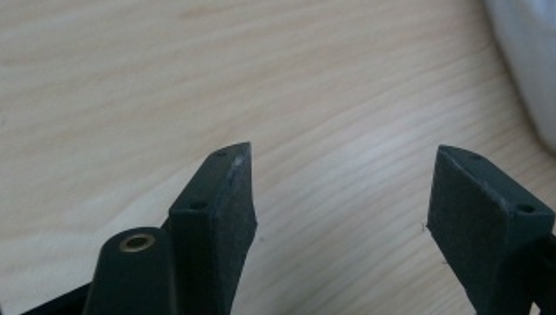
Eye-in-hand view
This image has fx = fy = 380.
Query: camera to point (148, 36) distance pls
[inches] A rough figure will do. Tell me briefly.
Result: The distance between the lens and point (148, 36) is 8 inches.
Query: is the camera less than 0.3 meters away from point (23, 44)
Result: yep
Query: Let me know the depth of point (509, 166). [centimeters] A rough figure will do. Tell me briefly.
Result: From where the picture was taken, point (509, 166) is about 17 centimeters away.
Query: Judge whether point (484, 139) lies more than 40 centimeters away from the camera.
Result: nope
